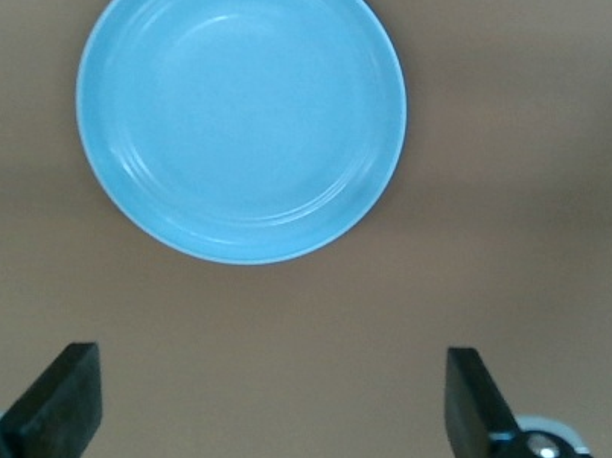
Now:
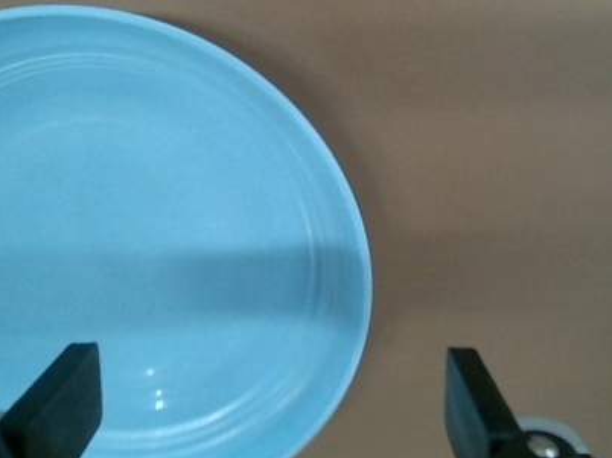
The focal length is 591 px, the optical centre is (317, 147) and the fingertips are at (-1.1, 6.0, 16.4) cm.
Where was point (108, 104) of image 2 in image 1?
[258, 7]
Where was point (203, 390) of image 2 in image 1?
[289, 193]
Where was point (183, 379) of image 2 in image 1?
[279, 186]
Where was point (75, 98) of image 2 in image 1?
[239, 1]
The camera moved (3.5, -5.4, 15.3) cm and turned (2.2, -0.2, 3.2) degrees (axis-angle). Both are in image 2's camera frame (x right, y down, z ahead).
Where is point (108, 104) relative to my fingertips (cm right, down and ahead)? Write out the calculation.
Same point in image 1: (258, 7)
Lens distortion: small
Without the rotation = (258, 7) rotated by (-2.2, 0.2, -3.2) degrees = (254, 34)
Parallax in x = 254 − 108 = 146 px
Pixels from centre = 254 − 317 = -63 px
Depth = (focal length × move right − pixels from centre × move ahead) / parallax = (591 × 3.5 − (-63) × 15.3) / 146 = (2068.5 − (-963.9)) / 146 = 3032.4 / 146 = 20.8 cm
Right of the camera = (x − centre x) × depth / focal length = (108 − 317) × 20.8 / 591 = -7.4 cm
Down from the camera = (y − centre y) × depth / focal length = (104 − 147) × 20.8 / 591 = -1.5 cm
Offset = (right, down, depth) − fingertips = (-7.4, -1.5, 20.8) − (-1.1, 6.0, 16.4) = (-6.3, -7.5, 4.4) cm
Would closing now pinch that exact spot? no
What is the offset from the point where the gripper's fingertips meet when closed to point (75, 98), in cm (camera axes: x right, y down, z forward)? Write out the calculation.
Same point in image 1: (239, 1)
Lens distortion: small
Without the rotation = (239, 1) rotated by (-2.2, 0.2, -3.2) degrees = (234, 29)
Parallax in x = 234 − 75 = 159 px
Pixels from centre = 234 − 317 = -83 px
Depth = (focal length × move right − pixels from centre × move ahead) / parallax = (591 × 3.5 − (-83) × 15.3) / 159 = (2068.5 − (-1269.9)) / 159 = 3338.4 / 159 = 21.0 cm
Right of the camera = (x − centre x) × depth / focal length = (75 − 317) × 21.0 / 591 = -8.6 cm
Down from the camera = (y − centre y) × depth / focal length = (98 − 147) × 21.0 / 591 = -1.7 cm
Offset = (right, down, depth) − fingertips = (-8.6, -1.7, 21.0) − (-1.1, 6.0, 16.4) = (-7.5, -7.7, 4.6) cm
Would closing now pinch that exact spot? no
